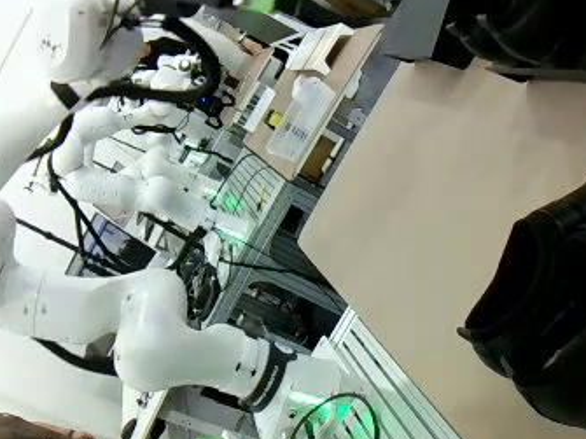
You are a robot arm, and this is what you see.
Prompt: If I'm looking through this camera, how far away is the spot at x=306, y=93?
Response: 2.243 metres.

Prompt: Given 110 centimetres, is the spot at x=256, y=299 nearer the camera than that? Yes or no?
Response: No.

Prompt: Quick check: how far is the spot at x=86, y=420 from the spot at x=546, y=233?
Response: 3.430 metres.

